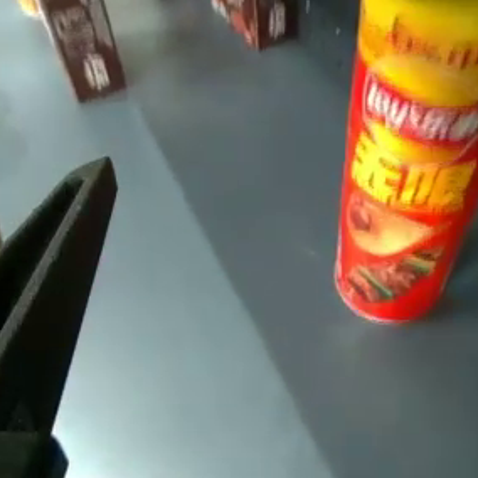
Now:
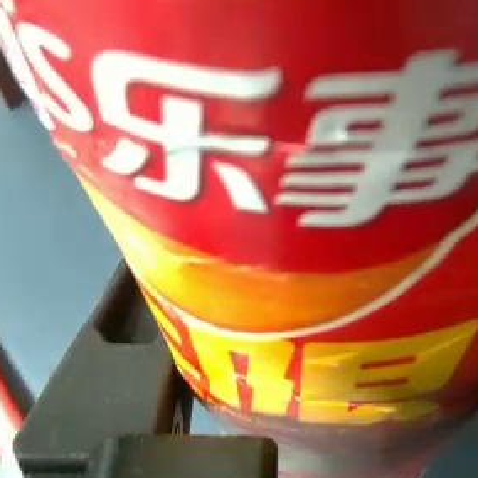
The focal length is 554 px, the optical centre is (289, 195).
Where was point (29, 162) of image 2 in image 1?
[85, 156]
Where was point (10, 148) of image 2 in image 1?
[74, 141]
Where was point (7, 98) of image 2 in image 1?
[78, 100]
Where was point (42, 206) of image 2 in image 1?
hidden
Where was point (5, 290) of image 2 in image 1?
hidden
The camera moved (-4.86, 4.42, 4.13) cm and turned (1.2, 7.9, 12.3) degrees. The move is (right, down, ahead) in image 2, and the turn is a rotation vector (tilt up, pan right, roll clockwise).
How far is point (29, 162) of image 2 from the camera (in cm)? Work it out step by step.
Match in image 1: (85, 156)
Lens distortion: small
Without the rotation = (85, 156) rotated by (-1.2, -7.9, -12.3) degrees = (-9, 221)
Shift in y = 221 - 162 = 59 px
Pixels from centre = 221 - 195 = 26 px
Depth = (focal length * move down - pixels from centre * move ahead) / shift = (554 * 4.42 - 26 * 4.13) / 59 = (2448.68 - 107.38) / 59 = 2341.3 / 59 = 39.7 cm
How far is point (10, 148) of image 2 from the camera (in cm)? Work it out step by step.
Match in image 1: (74, 141)
Lens distortion: small
Without the rotation = (74, 141) rotated by (-1.2, -7.9, -12.3) degrees = (-25, 208)
Shift in y = 208 - 148 = 60 px
Pixels from centre = 208 - 195 = 13 px
Depth = (focal length * move down - pixels from centre * move ahead) / shift = (554 * 4.42 - 13 * 4.13) / 60 = (2448.68 - 53.69) / 60 = 2394.99 / 60 = 39.9 cm
